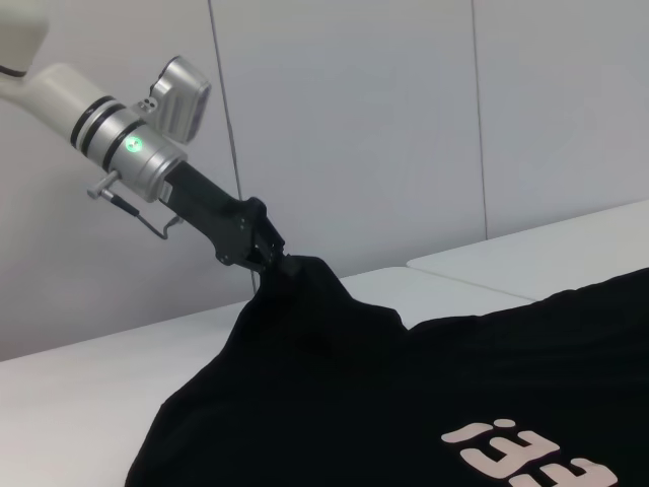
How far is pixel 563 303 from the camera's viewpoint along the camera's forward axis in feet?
2.051

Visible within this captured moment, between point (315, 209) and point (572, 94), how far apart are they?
0.482 m

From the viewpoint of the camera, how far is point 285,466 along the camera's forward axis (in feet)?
1.266

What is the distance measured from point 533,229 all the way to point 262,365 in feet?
2.062

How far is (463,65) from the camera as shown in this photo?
3.065 feet

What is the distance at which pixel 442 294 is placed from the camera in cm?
71.4

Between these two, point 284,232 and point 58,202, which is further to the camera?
point 284,232

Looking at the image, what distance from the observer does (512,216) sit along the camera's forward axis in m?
1.019

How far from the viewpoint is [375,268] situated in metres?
0.939

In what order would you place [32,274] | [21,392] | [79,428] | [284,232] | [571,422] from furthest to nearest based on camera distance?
[284,232] > [32,274] > [21,392] > [79,428] > [571,422]

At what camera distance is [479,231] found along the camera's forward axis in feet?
3.280

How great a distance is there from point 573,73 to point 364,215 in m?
0.430

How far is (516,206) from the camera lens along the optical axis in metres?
1.020

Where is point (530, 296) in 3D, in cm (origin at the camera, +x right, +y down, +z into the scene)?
(21.5, 5.6, 66.5)

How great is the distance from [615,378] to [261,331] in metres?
0.297

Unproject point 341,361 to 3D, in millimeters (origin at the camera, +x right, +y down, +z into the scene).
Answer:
(9, 102, 535)

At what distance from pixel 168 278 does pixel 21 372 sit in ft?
0.777

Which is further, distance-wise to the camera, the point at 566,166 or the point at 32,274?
the point at 566,166

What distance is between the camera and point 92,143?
0.554 metres

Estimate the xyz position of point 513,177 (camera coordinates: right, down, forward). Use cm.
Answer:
(29.8, -11.1, 100.6)

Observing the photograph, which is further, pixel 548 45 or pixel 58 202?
pixel 548 45

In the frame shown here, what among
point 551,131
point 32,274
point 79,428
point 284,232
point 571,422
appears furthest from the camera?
point 551,131

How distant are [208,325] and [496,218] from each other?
1.738ft
